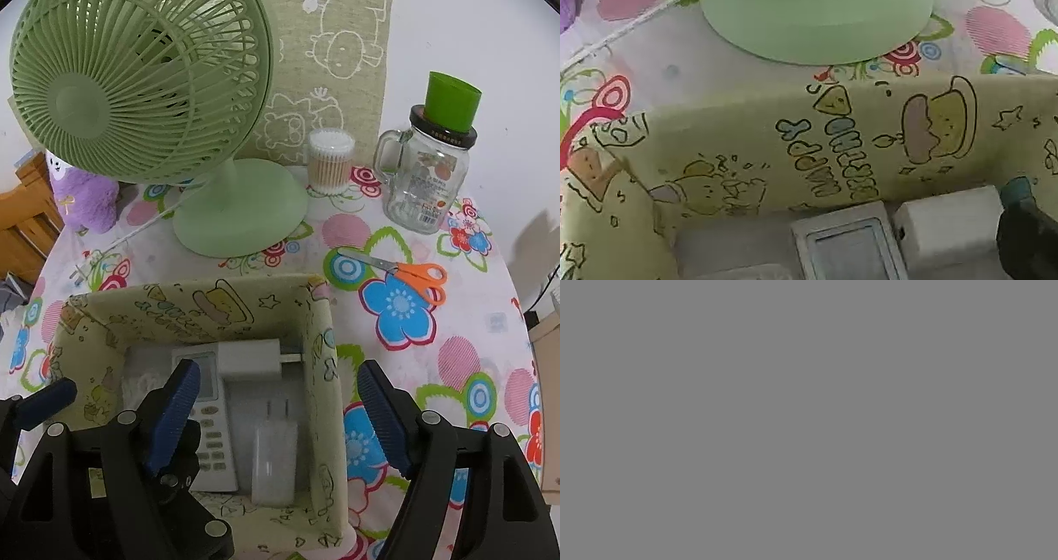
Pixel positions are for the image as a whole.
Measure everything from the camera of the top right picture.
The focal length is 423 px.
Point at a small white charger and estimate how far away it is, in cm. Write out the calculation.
Position in the image: (949, 228)
Edge pixels: (944, 194), (957, 263)
Apparent size = sqrt((957 - 944)**2 + (263 - 194)**2) = 70 px
True size ~ 3.1 cm
Depth = focal length * true size / apparent size = 423 * 3.1 / 70 = 18.7 cm
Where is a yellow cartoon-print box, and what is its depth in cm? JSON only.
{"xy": [856, 142], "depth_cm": 15.7}
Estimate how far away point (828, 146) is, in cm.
15.3
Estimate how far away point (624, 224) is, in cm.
14.7
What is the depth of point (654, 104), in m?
0.251
